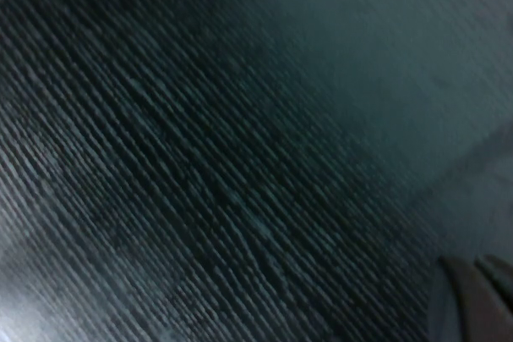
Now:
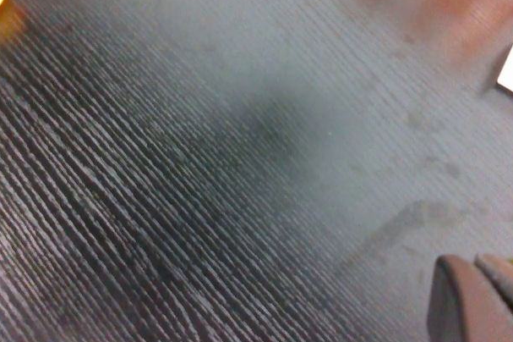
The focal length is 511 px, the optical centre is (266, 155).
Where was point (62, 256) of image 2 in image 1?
[112, 175]
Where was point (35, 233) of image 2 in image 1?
[82, 150]
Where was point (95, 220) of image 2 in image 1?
[145, 137]
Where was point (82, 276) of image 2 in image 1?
[134, 197]
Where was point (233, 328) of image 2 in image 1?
[295, 257]
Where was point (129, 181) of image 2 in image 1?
[181, 95]
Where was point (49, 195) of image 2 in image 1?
[96, 110]
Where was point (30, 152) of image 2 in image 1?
[73, 61]
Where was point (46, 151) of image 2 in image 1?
[90, 60]
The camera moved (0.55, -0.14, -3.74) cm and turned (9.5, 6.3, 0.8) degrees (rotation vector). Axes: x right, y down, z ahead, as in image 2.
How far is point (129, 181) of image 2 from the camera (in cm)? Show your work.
Match in image 1: (181, 95)
Lens distortion: small
With the camera's turn undone = (181, 95) rotated by (-9.5, -6.3, -0.8) degrees = (122, 181)
Disparity in x = 122 − 129 = -7 px, too small to triangulate
Depth by eye ≈ 30.7 cm
